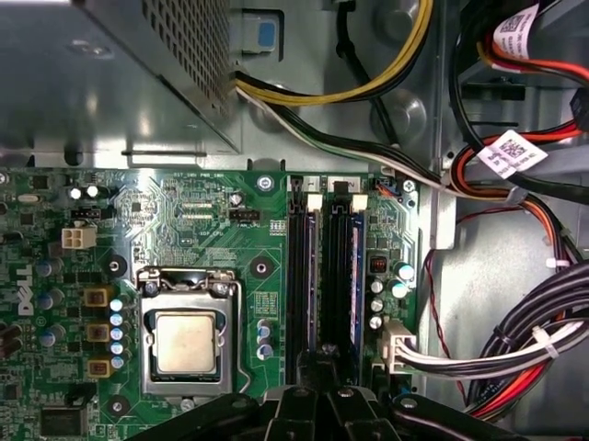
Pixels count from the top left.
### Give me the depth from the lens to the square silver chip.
~7.3 in

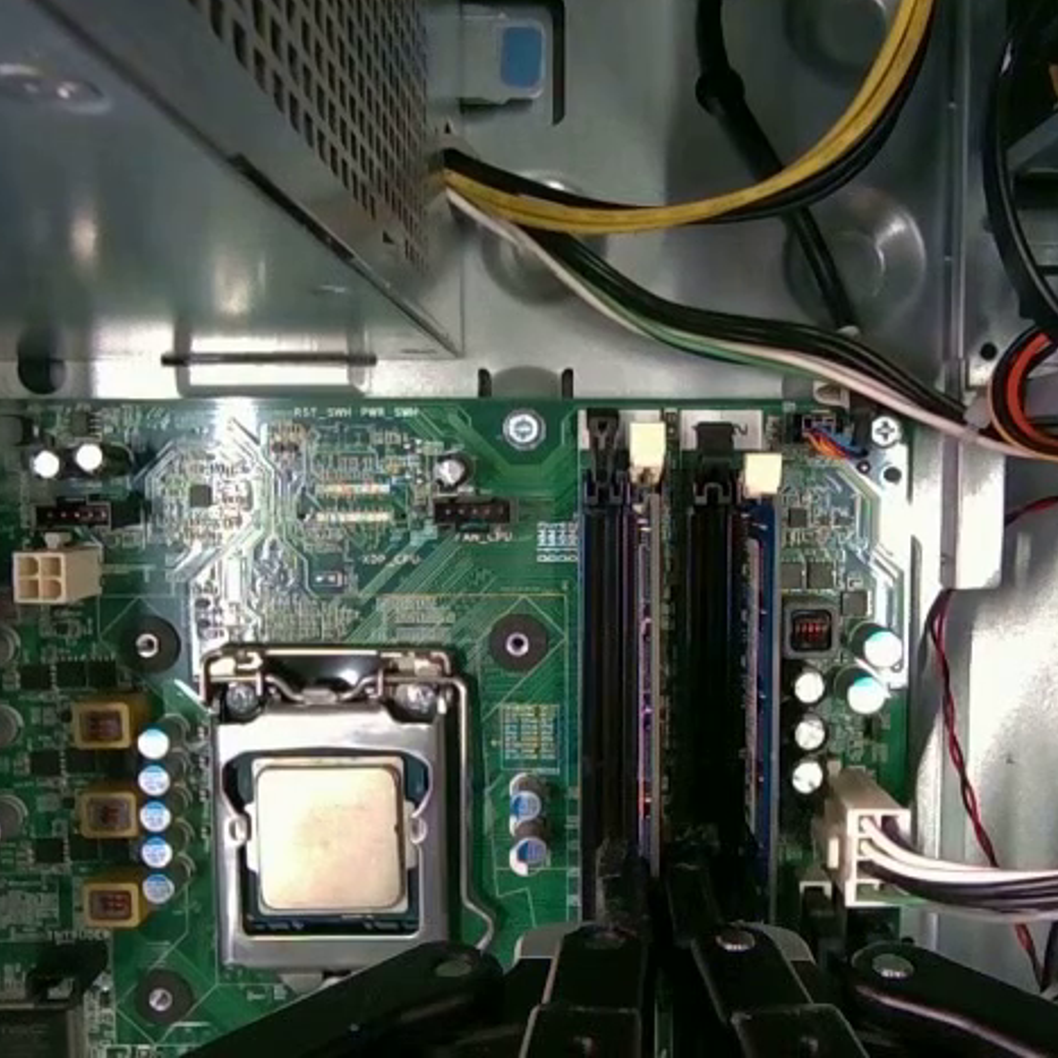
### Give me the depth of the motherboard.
~7.1 in

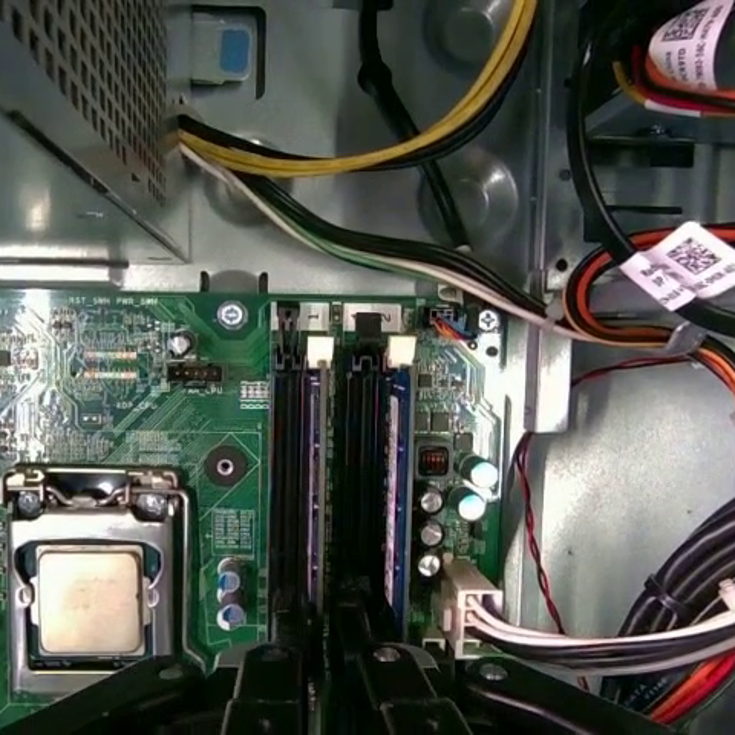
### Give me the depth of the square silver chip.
~6.8 in

